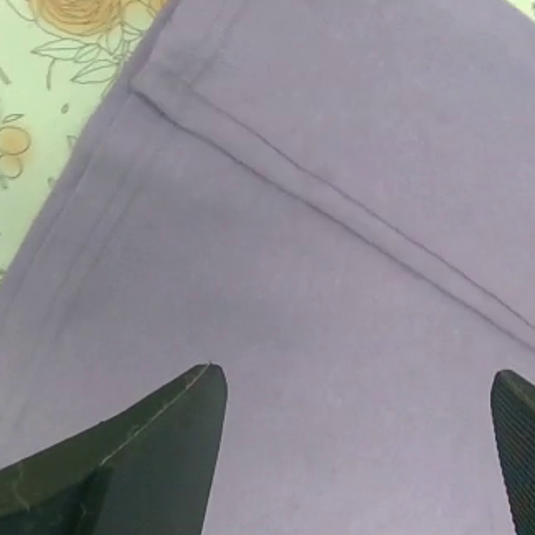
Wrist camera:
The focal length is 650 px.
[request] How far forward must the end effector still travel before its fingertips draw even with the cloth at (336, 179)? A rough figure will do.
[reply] 0.13 meters
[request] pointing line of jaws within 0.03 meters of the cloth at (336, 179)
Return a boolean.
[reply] false
